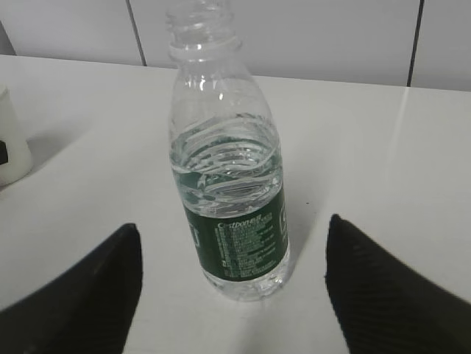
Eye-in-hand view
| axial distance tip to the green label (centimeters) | 6 |
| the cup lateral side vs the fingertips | left |
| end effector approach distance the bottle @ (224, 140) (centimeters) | 7 |
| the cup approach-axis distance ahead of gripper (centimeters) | 25 |
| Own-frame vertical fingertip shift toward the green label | down |
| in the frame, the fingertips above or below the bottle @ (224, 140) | below |
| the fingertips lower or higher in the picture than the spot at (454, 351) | higher |
